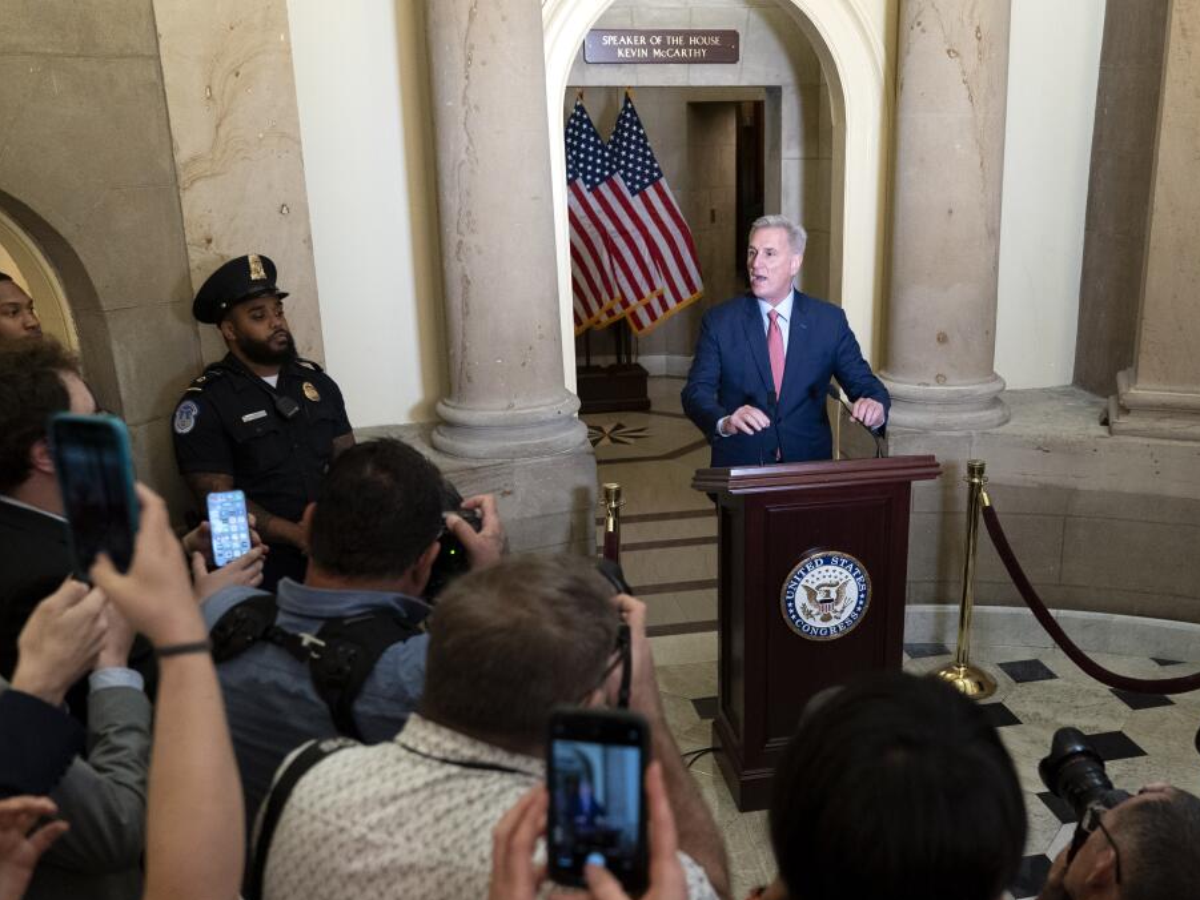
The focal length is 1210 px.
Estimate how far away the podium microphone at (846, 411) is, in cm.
494.1
